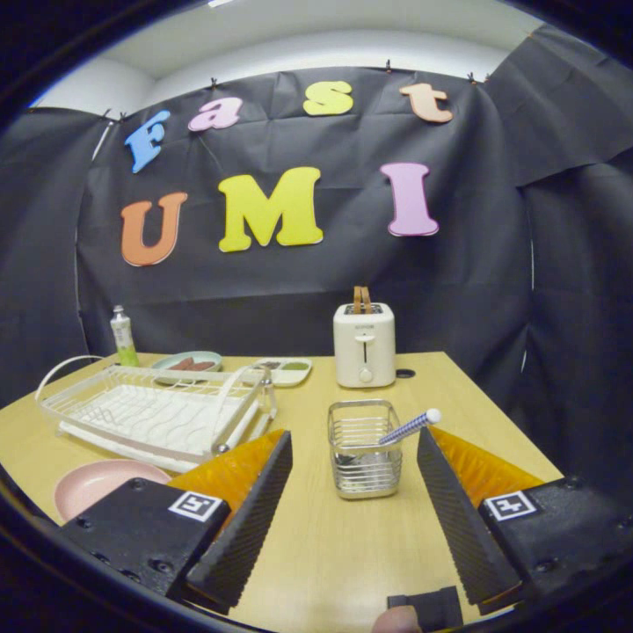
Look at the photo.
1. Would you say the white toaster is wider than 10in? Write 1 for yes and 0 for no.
0
